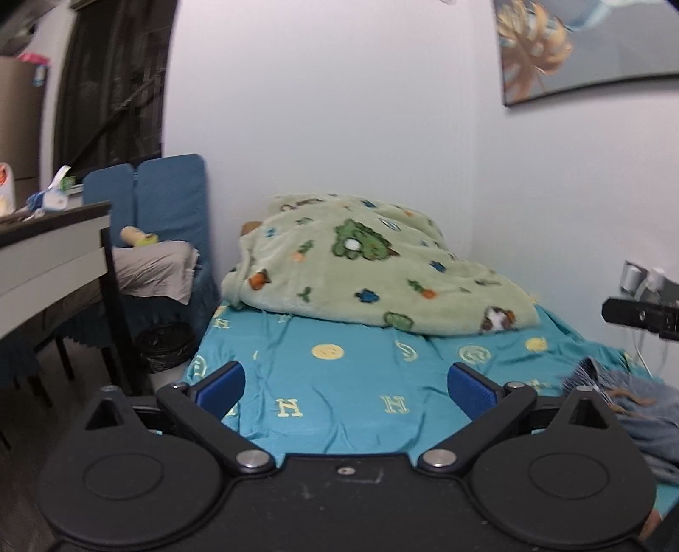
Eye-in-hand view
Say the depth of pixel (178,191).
112.5 centimeters

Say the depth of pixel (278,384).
53.0 centimeters

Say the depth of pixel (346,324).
75.3 centimeters

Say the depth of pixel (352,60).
110.9 centimeters

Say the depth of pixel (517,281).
107.2 centimeters

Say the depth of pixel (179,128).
110.9 centimeters

